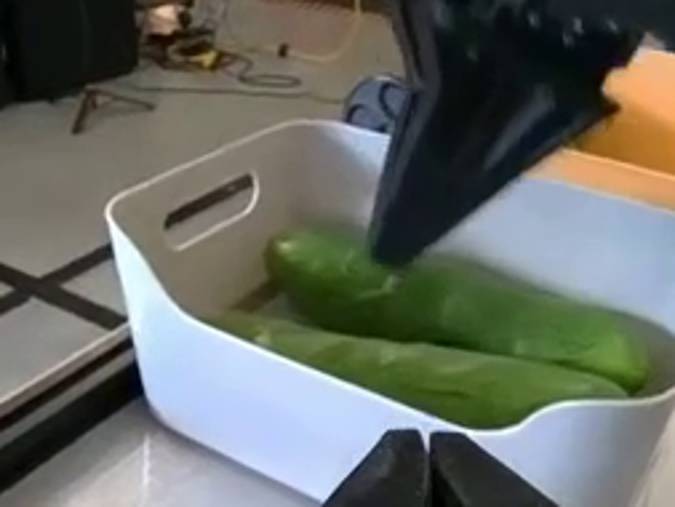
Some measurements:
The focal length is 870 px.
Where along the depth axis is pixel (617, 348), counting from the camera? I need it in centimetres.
31.3 centimeters
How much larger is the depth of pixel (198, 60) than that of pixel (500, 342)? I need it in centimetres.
366.6 centimeters
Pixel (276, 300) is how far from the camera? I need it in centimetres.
38.9 centimeters
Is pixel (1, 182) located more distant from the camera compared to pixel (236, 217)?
Yep
